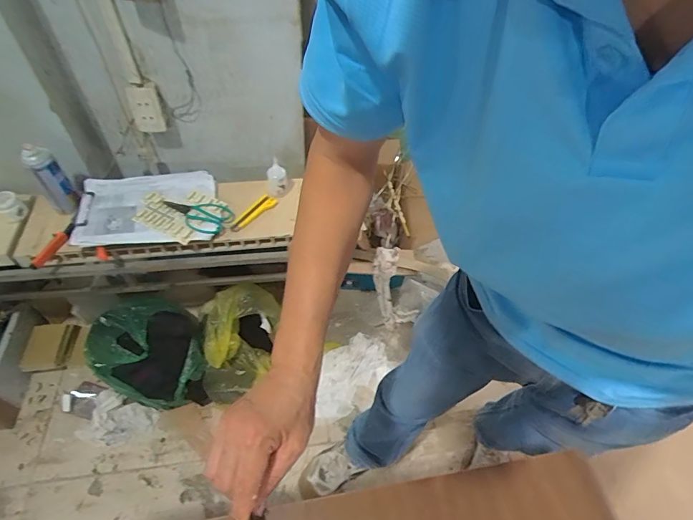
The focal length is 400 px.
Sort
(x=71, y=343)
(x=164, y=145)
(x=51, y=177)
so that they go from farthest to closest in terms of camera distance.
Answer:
(x=71, y=343) → (x=164, y=145) → (x=51, y=177)

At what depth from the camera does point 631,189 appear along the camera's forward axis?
22.0 centimetres

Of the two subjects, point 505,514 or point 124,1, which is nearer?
point 505,514

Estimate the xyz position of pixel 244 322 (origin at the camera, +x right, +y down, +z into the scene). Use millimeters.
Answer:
(-319, 196, 1247)

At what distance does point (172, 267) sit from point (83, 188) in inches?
11.07

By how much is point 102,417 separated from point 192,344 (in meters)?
0.313

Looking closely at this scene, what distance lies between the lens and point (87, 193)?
952 mm

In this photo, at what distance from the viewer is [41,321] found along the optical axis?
122.3cm

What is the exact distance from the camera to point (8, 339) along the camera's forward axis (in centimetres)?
108.9

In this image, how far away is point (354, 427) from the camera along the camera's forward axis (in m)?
1.054

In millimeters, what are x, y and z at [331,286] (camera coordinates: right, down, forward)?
(-16, 29, 435)

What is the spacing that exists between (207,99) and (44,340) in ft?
2.912

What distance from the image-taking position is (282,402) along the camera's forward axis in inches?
14.88

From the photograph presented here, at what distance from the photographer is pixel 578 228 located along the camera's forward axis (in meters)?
0.256

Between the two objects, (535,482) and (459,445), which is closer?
(535,482)

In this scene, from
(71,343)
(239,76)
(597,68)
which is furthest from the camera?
(71,343)

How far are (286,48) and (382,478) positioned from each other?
1.180 m

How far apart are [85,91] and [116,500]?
3.506 ft

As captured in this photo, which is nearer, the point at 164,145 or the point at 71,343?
the point at 164,145

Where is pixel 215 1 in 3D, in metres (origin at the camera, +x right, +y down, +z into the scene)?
(-0.289, -0.567, 0.878)

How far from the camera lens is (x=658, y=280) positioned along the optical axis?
0.239m

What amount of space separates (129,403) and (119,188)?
24.96 inches

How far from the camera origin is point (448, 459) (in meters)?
1.162
